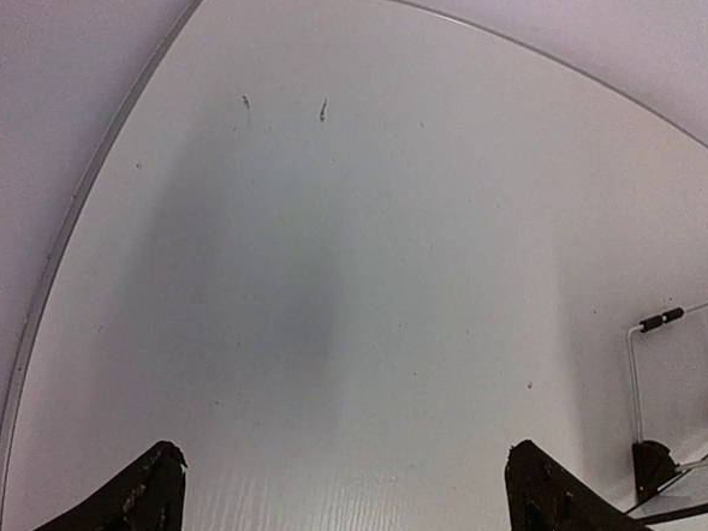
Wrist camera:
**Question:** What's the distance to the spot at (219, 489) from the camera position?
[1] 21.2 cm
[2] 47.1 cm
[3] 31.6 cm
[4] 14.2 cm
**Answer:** 1

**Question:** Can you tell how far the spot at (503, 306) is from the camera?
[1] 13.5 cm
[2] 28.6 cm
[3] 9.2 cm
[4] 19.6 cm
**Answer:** 2

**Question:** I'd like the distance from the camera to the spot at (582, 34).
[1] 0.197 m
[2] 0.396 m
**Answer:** 2

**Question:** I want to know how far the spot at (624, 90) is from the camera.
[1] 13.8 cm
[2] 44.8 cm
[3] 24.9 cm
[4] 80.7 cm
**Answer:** 2

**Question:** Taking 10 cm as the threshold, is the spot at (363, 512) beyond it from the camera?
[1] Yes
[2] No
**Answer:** 1

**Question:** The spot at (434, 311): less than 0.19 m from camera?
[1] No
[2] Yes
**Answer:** 1

